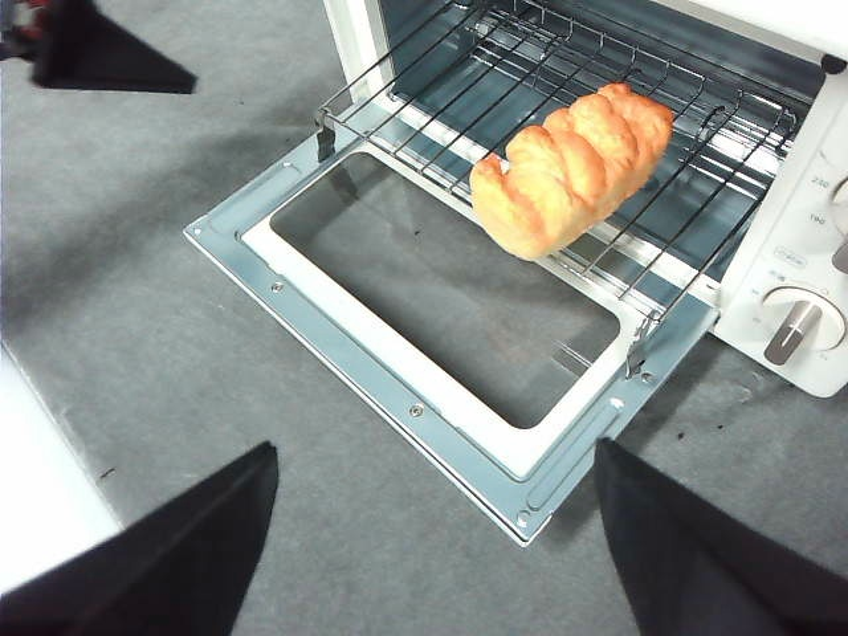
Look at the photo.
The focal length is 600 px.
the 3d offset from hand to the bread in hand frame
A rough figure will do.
The bread is 7 cm right, 4 cm up and 19 cm forward.

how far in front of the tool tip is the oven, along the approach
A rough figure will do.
The oven: 23 cm.

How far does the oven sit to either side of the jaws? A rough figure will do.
Something like 4 cm right.

